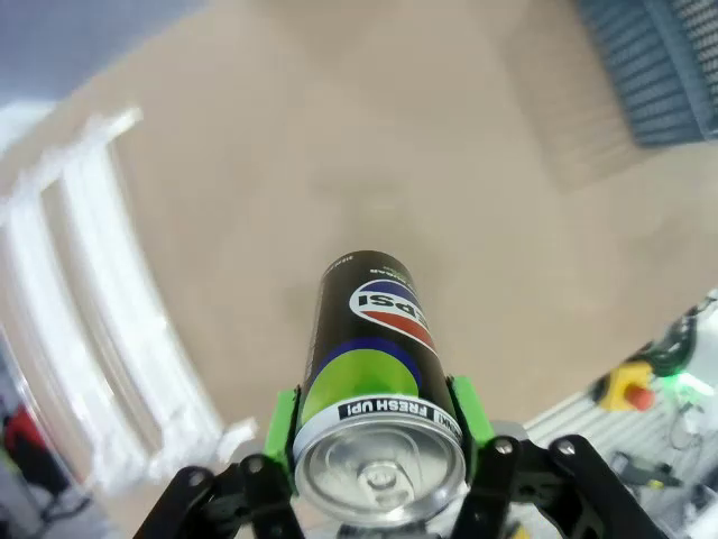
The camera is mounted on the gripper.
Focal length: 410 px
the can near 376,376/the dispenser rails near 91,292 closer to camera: can
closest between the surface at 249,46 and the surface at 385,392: surface at 385,392
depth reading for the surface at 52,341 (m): 0.393
